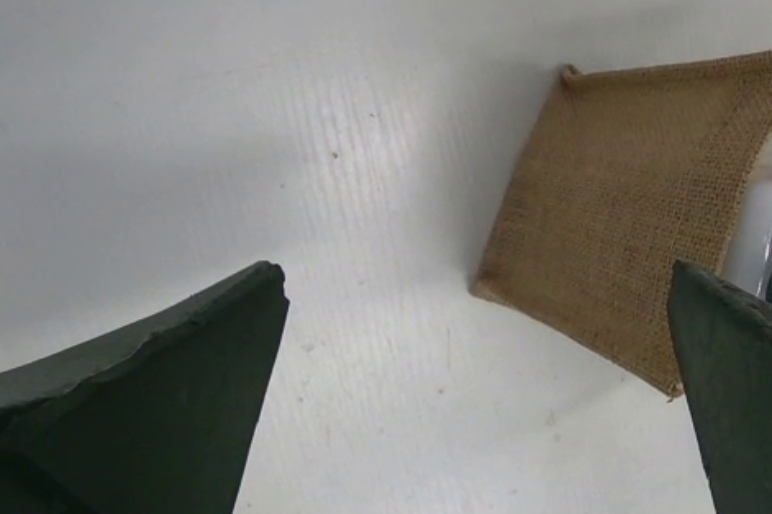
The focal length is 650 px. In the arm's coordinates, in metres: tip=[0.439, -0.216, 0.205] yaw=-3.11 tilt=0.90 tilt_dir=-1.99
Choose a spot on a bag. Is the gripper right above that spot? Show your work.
Bag: at (638, 162)
Spot straight below the gripper: (301, 202)
Gap right in the image ≈ 0.124 m
Gap up in the image ≈ 0.020 m
Image right, in the arm's axes = (cos(yaw), sin(yaw)) = (cos(-3.11), sin(-3.11)) = (-1.000, -0.032)
Image up, in the arm's axes = (-sin(yaw), cos(yaw)) = (0.032, -1.000)
Move = gap right × image right + gap up × image up = 0.124 × (-1.000, -0.032) + 0.020 × (0.032, -1.000) = (-0.123, -0.024) m
Target = tip + move = (0.439, -0.216) + (-0.123, -0.024) = (0.316, -0.240) m
Length of the move = √((-0.123)² + (-0.024)²) = 0.125 m
Lined up (within 0.02 m)? 0.125 ≥ 0.02, so no
